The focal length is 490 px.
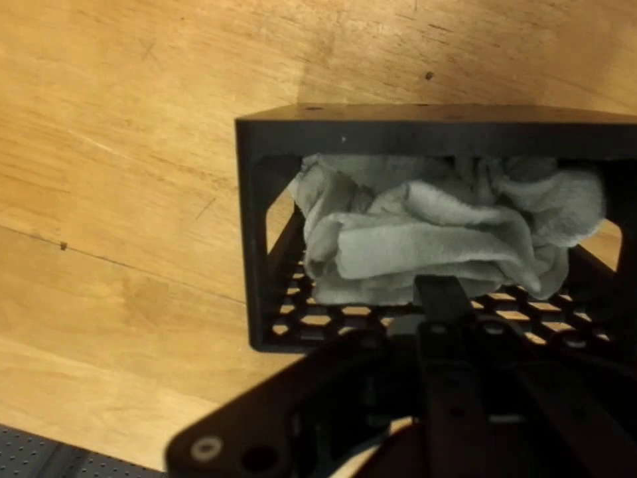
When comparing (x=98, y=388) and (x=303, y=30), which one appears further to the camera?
(x=98, y=388)

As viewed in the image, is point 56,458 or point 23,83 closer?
point 23,83

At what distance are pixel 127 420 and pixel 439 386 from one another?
316 millimetres

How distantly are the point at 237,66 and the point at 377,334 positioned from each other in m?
0.20

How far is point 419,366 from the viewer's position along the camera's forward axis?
102mm

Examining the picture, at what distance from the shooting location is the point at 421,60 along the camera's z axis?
0.846ft

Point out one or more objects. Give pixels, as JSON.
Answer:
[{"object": "white towel", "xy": [428, 245]}, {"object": "black box", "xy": [468, 136]}]

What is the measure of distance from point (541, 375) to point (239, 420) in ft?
0.20

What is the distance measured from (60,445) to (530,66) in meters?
0.94

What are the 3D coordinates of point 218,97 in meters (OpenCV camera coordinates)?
(-0.055, -0.079, 0.276)

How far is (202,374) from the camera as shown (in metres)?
0.33

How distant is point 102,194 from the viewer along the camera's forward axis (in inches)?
11.83

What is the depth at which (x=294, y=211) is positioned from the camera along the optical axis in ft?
0.87

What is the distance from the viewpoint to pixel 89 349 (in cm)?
33.5

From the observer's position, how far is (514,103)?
25.9 cm

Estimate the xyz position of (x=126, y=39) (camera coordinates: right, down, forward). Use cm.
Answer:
(-10.3, -10.8, 27.2)

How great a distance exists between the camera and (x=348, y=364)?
109 millimetres
